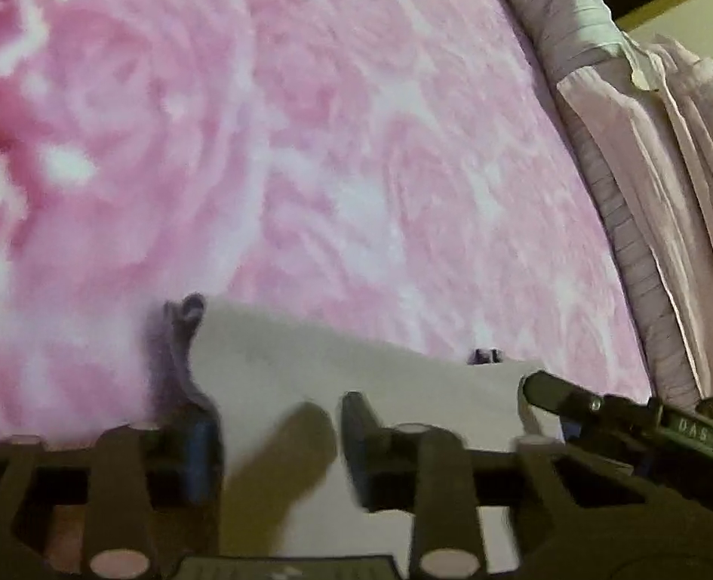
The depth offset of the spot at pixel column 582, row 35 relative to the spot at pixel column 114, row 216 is 50.9 cm.
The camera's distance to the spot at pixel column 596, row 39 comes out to 64.5 cm.
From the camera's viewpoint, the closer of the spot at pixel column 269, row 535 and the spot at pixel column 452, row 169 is the spot at pixel column 269, row 535.
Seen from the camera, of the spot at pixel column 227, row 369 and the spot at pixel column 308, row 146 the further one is the spot at pixel column 308, row 146.
